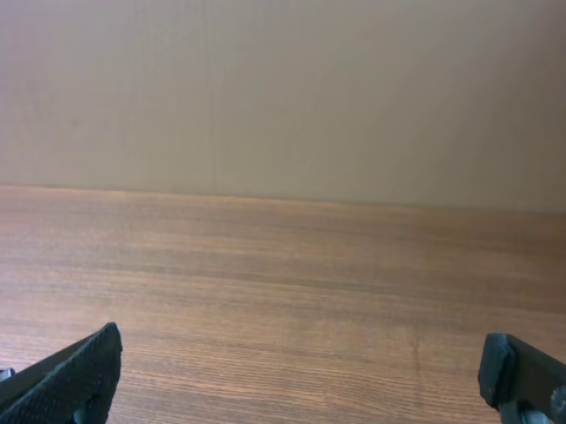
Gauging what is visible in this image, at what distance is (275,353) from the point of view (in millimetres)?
339

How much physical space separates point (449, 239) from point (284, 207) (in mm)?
252

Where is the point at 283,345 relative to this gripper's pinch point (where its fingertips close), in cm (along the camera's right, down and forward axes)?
(-0.5, 8.7, 25.3)

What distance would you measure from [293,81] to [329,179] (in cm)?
16.2

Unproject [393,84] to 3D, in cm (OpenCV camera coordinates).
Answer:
(15.9, -18.4, 54.1)

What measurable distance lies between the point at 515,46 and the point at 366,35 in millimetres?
202

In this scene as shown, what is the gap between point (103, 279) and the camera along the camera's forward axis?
17.60 inches

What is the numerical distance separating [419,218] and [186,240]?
34.0 cm

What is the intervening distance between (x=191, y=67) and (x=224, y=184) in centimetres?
18.9

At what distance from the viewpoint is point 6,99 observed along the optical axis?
652mm

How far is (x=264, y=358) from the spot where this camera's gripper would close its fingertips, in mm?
258

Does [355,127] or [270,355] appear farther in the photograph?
[355,127]

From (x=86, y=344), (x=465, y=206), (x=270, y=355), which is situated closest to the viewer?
(x=86, y=344)

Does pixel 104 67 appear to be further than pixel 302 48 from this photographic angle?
Yes

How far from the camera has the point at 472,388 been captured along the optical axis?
29.8cm

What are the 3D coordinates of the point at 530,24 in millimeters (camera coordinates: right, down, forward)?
(326, -248, 479)

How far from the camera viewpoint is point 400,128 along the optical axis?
0.57 meters

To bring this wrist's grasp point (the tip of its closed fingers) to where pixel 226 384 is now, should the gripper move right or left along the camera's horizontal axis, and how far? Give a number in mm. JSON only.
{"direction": "left", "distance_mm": 50}

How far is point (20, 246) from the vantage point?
51.8 cm

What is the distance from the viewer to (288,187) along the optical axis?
0.64 meters

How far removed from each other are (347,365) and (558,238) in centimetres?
38.7

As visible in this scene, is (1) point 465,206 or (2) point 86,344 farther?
(1) point 465,206

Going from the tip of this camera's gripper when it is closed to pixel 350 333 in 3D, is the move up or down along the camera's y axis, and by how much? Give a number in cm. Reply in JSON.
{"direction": "down", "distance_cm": 8.1}

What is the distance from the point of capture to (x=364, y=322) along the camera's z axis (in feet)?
1.22

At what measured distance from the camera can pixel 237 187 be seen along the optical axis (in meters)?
0.65

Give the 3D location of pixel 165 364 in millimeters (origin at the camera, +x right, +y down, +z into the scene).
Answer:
(-100, 131, 333)

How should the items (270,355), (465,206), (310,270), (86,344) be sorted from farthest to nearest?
(465,206) > (310,270) > (270,355) > (86,344)
